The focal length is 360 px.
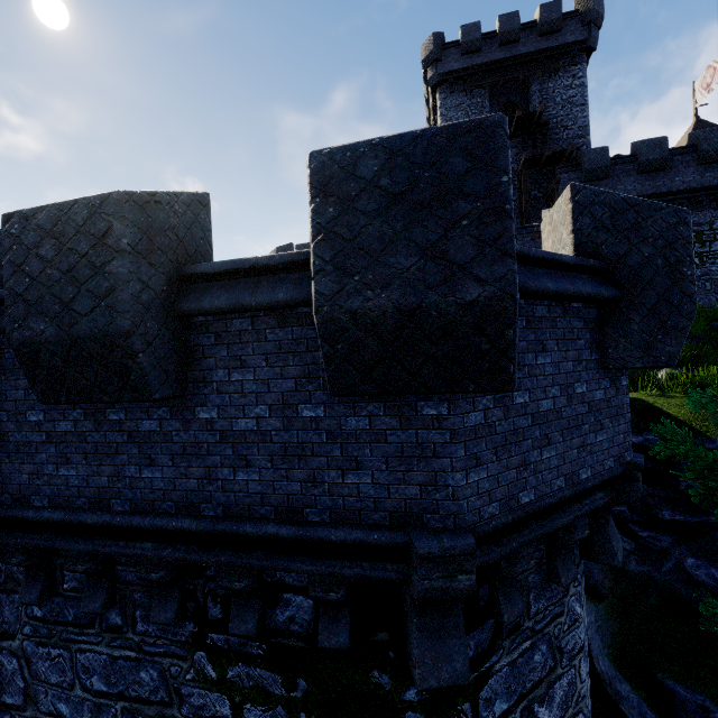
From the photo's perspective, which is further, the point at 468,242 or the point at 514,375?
the point at 514,375

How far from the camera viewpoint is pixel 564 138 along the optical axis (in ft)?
80.5

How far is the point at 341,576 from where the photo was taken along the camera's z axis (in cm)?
327

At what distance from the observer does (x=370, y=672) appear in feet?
12.0

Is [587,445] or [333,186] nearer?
[333,186]

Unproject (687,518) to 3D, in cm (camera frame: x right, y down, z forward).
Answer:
(953, 464, 1043)

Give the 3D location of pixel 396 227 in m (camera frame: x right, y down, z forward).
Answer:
(0.25, -0.89, 2.42)

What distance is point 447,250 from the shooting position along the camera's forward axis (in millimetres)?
2340

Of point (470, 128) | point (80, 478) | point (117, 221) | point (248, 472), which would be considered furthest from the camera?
point (80, 478)

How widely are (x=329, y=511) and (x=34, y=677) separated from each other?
510 centimetres

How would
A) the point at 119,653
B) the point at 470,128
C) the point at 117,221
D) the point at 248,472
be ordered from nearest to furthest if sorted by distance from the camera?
the point at 470,128 < the point at 117,221 < the point at 248,472 < the point at 119,653

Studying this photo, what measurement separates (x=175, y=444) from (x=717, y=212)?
30.3 meters

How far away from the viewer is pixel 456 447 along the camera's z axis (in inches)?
119

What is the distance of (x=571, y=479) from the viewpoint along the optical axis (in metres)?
3.90

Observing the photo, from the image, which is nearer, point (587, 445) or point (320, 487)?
point (320, 487)

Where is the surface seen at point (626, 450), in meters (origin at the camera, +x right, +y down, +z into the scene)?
(3.41, 1.16, 4.57)

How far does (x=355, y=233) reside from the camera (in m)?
2.49

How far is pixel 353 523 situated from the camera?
3.24 m

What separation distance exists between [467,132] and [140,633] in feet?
20.1

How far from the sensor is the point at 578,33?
23.9m

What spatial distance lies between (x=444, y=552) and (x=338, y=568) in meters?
1.07

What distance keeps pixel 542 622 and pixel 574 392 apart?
2.86 meters

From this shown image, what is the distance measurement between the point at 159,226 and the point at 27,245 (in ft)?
3.70
